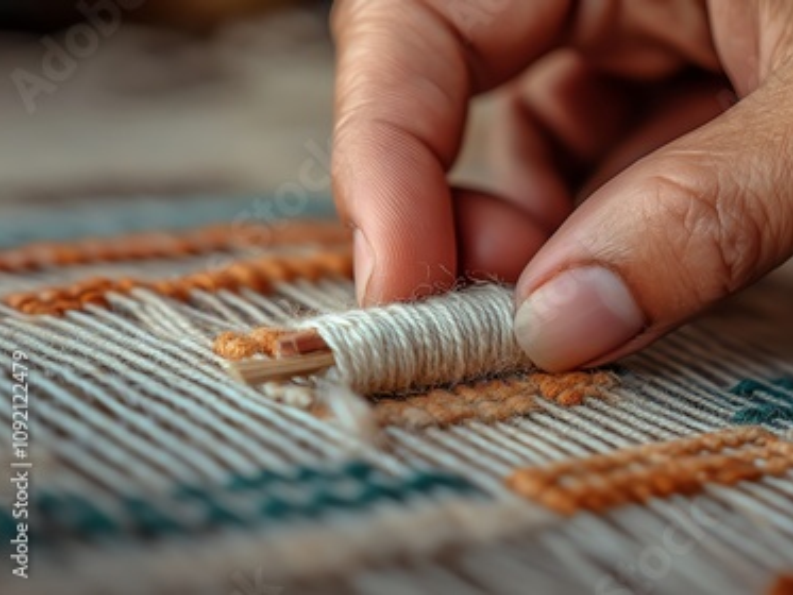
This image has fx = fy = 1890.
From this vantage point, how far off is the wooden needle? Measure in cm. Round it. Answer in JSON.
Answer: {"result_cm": 27}
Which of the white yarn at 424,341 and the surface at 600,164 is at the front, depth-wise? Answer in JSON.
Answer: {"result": "white yarn at 424,341"}
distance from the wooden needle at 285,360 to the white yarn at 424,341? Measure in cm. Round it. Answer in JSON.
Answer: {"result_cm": 2}
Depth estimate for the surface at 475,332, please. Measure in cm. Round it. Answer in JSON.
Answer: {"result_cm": 29}
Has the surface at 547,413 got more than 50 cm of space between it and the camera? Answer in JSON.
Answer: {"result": false}
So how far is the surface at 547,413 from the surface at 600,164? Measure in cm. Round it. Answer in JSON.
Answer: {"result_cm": 12}
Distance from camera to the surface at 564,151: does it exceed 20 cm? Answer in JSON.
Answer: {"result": true}
